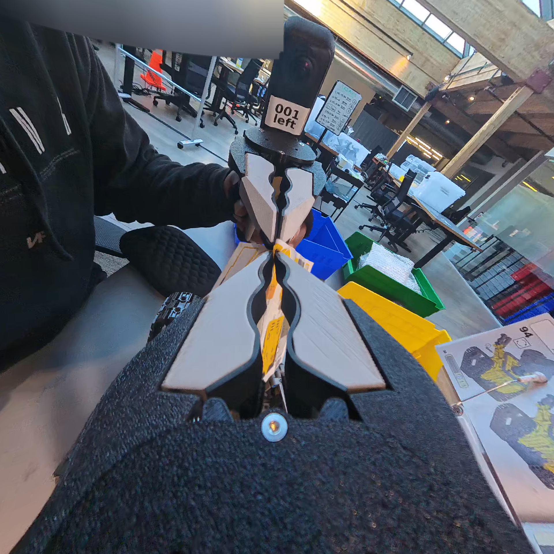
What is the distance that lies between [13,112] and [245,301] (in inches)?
10.15

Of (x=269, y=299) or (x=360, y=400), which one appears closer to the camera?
(x=360, y=400)

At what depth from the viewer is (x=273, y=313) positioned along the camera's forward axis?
172 mm

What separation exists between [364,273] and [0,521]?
669 mm

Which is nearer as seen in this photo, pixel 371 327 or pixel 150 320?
pixel 371 327

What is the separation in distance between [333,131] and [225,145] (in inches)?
76.05

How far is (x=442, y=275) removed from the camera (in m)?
4.199

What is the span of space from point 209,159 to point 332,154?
4.694 feet

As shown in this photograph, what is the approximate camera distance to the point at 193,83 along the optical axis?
3.029 m

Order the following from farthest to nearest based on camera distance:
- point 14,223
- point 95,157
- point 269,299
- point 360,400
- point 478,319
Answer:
point 478,319 > point 95,157 > point 14,223 > point 269,299 > point 360,400

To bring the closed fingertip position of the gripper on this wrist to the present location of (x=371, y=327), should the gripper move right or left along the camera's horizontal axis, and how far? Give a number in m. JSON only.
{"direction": "right", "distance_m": 0.033}

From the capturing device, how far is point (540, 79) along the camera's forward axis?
3.786m

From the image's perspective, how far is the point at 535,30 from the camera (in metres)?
3.535

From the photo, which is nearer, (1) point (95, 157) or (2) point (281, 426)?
(2) point (281, 426)

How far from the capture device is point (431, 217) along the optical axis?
2878mm

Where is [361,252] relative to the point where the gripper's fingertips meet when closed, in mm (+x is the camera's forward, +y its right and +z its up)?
(662, 297, 71)

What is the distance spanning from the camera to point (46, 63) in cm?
20.7

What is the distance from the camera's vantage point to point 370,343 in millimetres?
76

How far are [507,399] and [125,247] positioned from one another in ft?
1.804

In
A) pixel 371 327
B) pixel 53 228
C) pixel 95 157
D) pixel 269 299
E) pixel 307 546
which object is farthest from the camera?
pixel 95 157

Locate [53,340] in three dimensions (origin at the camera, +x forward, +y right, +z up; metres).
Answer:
(0.267, -0.257, -0.073)

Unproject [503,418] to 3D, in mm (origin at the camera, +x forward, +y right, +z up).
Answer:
(237, 231, -144)

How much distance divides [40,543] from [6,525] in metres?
0.254

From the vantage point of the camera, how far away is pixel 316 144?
218.7cm

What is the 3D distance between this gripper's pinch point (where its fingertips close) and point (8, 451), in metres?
0.285

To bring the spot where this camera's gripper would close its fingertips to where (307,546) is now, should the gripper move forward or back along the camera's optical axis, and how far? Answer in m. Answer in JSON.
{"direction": "back", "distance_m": 0.116}

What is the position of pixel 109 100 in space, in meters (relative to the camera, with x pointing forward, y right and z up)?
(0.291, -0.209, 0.221)
